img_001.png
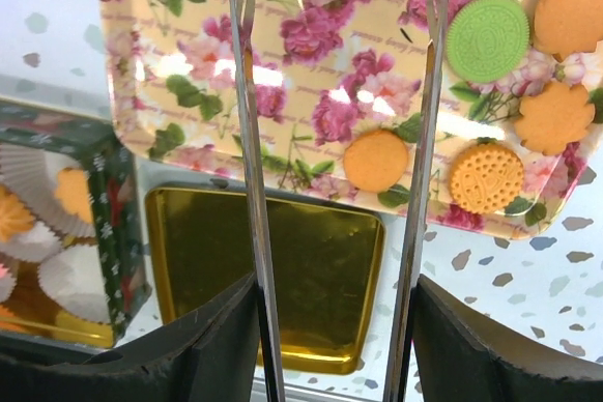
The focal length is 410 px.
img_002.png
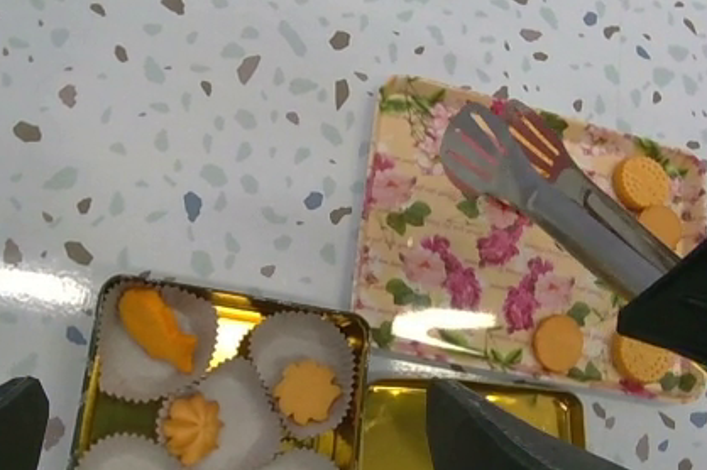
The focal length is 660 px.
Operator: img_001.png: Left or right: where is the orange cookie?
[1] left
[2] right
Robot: [2] right
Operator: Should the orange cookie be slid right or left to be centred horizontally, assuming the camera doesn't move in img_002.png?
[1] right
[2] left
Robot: [2] left
